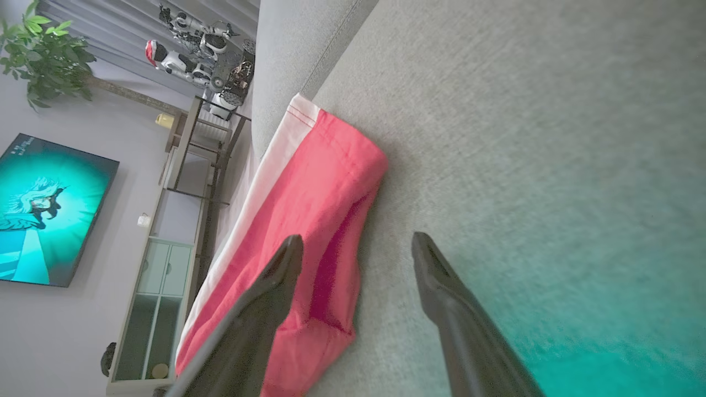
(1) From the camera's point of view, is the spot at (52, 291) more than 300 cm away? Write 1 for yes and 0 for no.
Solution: 0
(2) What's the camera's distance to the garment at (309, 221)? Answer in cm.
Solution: ~15.0 cm
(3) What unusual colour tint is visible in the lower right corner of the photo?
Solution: A teal or turquoise tint.
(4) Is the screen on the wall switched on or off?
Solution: The screen is switched on and is displaying an image.
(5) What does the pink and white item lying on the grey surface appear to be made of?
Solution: It appears to be made of soft fabric.
